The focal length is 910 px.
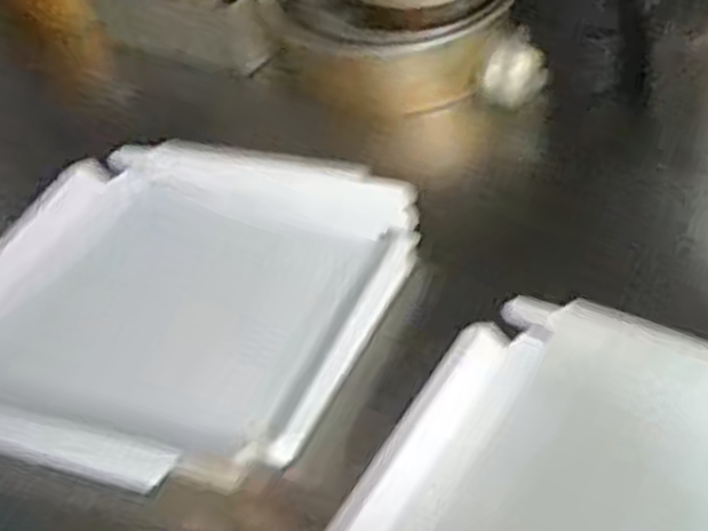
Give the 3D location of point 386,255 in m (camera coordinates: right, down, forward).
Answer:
(0.029, -0.007, 0.756)

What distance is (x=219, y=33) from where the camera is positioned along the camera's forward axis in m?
1.05

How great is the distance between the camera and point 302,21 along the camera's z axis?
1.01 metres

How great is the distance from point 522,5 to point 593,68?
9.5cm

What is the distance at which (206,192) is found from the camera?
2.841 ft

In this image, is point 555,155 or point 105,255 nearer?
point 105,255

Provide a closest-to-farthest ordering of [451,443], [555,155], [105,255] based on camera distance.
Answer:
1. [451,443]
2. [105,255]
3. [555,155]

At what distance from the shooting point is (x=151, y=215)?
86.3 cm

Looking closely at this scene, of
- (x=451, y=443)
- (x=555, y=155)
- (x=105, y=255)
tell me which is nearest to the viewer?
(x=451, y=443)

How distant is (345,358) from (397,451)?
0.11 meters

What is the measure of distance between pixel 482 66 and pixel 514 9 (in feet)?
0.27

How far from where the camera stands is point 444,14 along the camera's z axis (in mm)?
910

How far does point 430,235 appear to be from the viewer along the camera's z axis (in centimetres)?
101.9

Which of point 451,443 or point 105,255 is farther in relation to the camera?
point 105,255

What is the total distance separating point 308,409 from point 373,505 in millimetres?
104

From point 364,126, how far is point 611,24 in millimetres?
278

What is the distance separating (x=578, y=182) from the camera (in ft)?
3.14

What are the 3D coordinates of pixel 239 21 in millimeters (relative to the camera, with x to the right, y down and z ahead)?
(-112, -255, 1025)

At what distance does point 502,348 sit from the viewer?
26.28 inches

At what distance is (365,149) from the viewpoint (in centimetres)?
100.1

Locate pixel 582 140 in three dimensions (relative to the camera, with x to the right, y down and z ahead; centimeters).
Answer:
(24.2, -13.3, 94.4)

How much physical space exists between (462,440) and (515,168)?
1.388 feet
